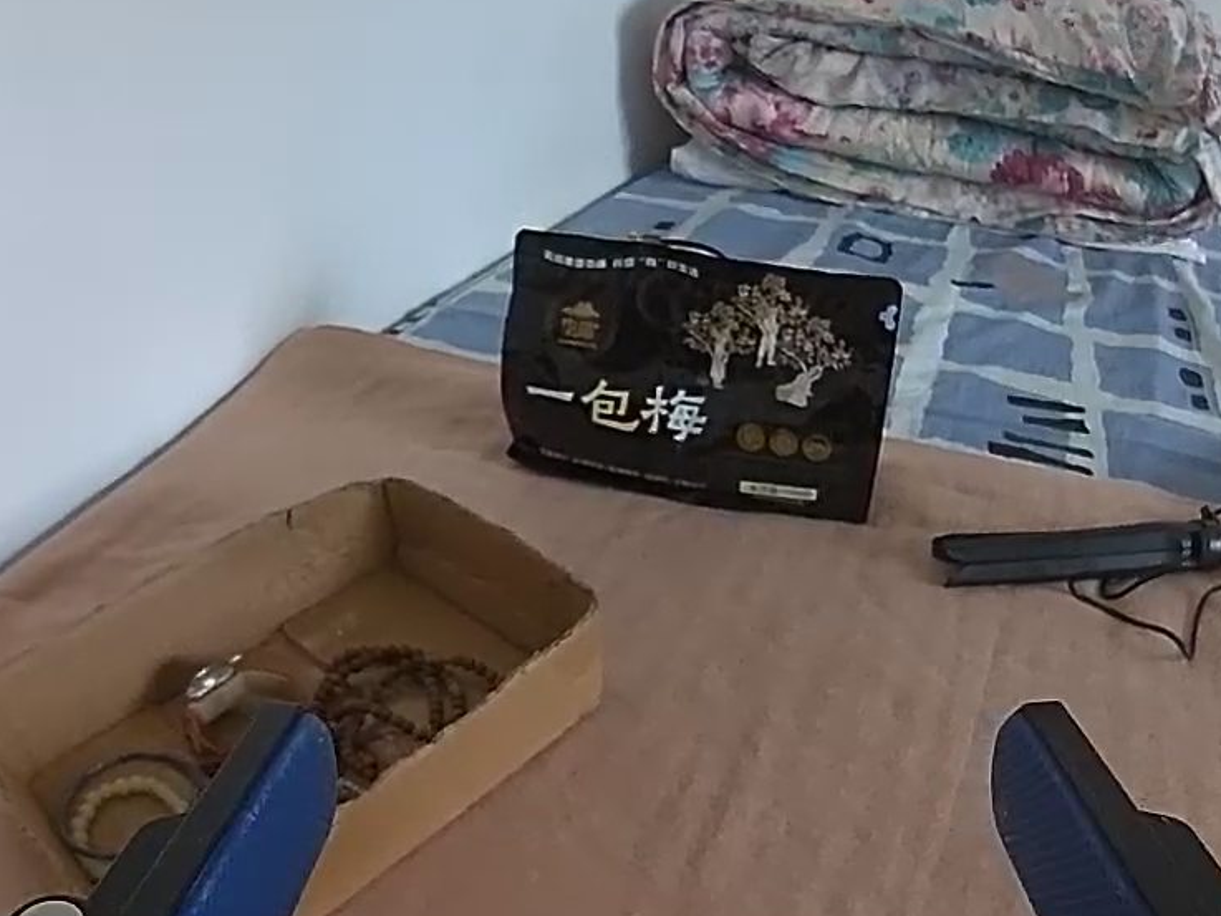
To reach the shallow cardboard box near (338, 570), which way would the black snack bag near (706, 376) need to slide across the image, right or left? Left
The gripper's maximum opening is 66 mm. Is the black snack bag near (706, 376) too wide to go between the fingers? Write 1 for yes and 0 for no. 1
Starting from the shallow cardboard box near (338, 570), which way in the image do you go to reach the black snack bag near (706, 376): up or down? Up
